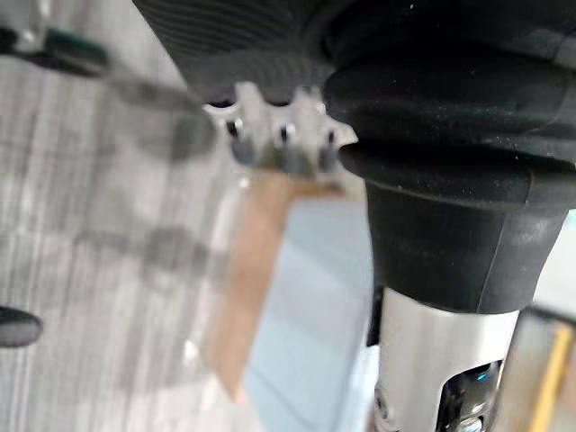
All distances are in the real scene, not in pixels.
The distance from point (174, 289) to point (18, 40) is 20.4 inches.
The distance separating point (430, 233) and point (89, 89) is roughly 24.3 inches.
Point (85, 258) is at a depth of 20.7 inches.
